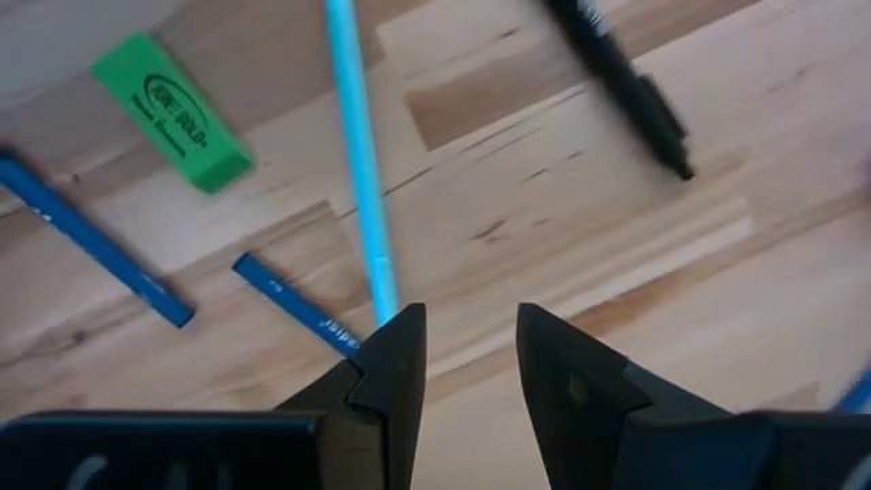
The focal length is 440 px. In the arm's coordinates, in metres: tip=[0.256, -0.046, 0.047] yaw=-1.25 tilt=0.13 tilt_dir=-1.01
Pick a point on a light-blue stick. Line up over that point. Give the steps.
Light-blue stick: pixel (379, 238)
Where the gripper would land: (444, 247)
Gap right in the picture ≈ -0.024 m
Gap up in the picture ≈ 0.006 m
Picture right, in the arm's axes = (cos(yaw), sin(yaw)) = (cos(-1.25), sin(-1.25)) = (0.315, -0.949)
Picture up, in the arm's axes = (-sin(yaw), cos(yaw)) = (0.949, 0.315)
Move = gap right × picture right + gap up × picture up = -0.024 × (0.315, -0.949) + 0.006 × (0.949, 0.315) = (-0.002, 0.025) m
New position = tip + move = (0.256, -0.046) + (-0.002, 0.025) = (0.254, -0.021) m
Distance to move = √((-0.002)² + 0.025²) = 0.025 m
Lined up to begin with (within 0.02 m)? 0.025 ≥ 0.02, so no
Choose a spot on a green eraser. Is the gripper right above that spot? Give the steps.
Green eraser: pixel (138, 70)
Where the gripper would land: (444, 247)
Gap right in the picture ≈ -0.095 m
Gap up in the picture ≈ 0.063 m
Picture right, in the arm's axes = (cos(yaw), sin(yaw)) = (cos(-1.25), sin(-1.25)) = (0.315, -0.949)
Picture up, in the arm's axes = (-sin(yaw), cos(yaw)) = (0.949, 0.315)
Move = gap right × picture right + gap up × picture up = -0.095 × (0.315, -0.949) + 0.063 × (0.949, 0.315) = (0.030, 0.110) m
New position = tip + move = (0.256, -0.046) + (0.030, 0.110) = (0.286, 0.064) m
Distance to move = √(0.030² + 0.110²) = 0.114 m
Lined up (within 0.02 m)? 0.114 ≥ 0.02, so no
